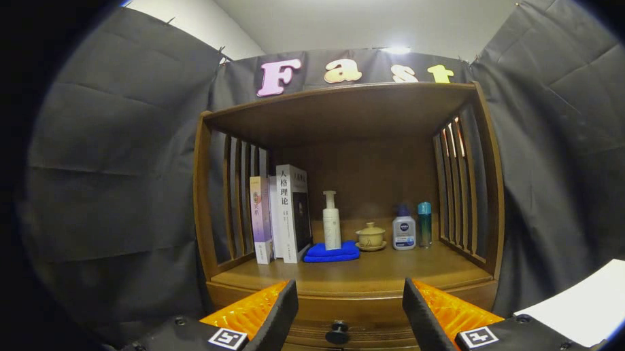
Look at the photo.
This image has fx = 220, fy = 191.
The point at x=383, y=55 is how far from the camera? 141.3 centimetres
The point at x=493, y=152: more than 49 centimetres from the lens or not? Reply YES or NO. NO
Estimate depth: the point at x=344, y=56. 141.8 centimetres
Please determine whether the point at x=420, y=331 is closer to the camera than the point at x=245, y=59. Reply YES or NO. YES
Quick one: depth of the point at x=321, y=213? 66.4 centimetres
